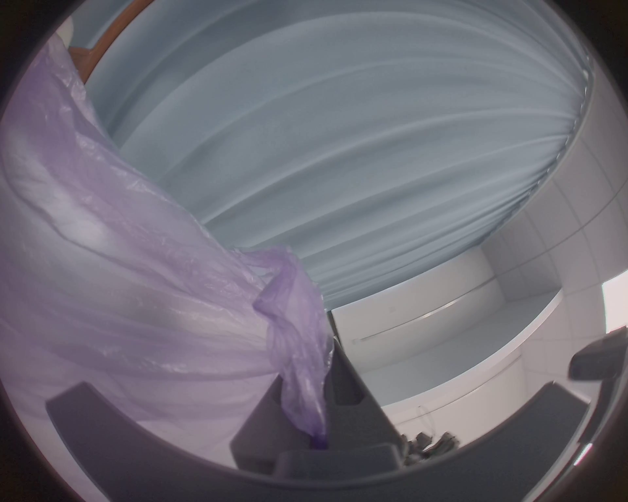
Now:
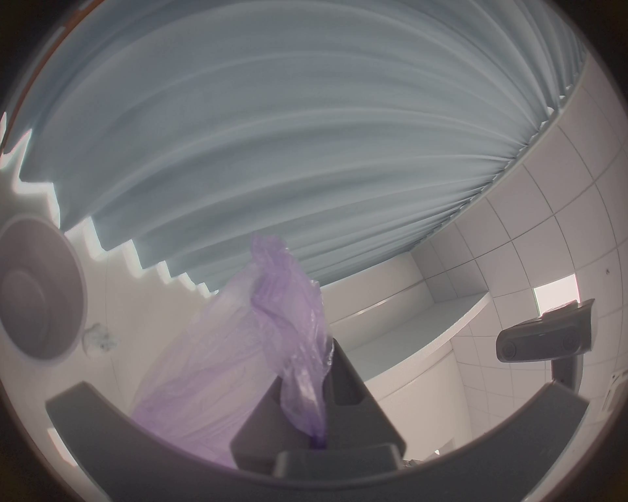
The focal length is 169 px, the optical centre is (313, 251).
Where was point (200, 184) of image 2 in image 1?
[286, 210]
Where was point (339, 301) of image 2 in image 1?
[406, 303]
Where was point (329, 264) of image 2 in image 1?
[398, 267]
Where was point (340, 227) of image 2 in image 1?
[414, 231]
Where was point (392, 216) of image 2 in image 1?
[464, 214]
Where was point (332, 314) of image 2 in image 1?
[399, 316]
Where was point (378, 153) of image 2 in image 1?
[453, 157]
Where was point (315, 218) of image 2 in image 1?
[390, 226]
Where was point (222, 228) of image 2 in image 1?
[304, 246]
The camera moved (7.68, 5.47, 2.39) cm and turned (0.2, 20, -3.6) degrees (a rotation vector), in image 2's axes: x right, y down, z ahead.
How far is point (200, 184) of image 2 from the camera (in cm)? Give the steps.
Match in image 1: (286, 210)
Lens distortion: too large to triangulate
Depth by eye ≈ 35.5 cm
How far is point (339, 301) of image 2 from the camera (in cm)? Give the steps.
Match in image 1: (406, 303)
Lens distortion: too large to triangulate
Depth by eye ≈ 256.1 cm
